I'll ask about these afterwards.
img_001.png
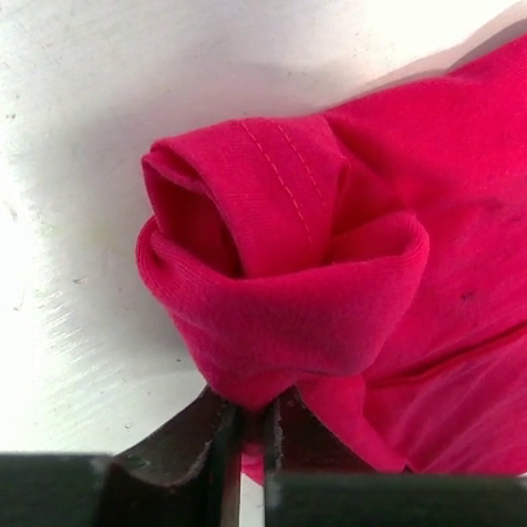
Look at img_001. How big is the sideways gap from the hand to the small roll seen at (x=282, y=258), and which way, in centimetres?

It's 0.7 centimeters right.

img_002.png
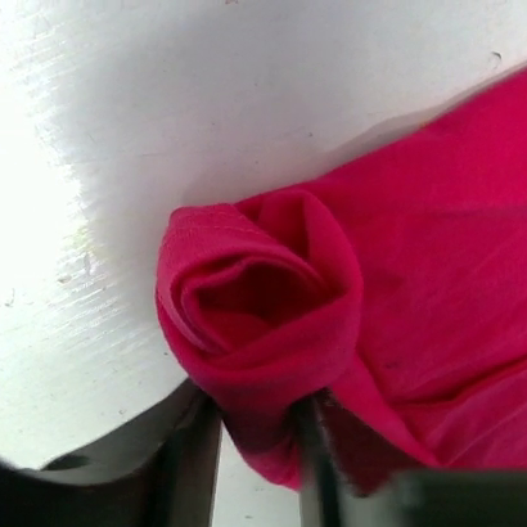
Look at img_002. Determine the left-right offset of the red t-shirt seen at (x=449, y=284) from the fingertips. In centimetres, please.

I'd say 5.8 centimeters right.

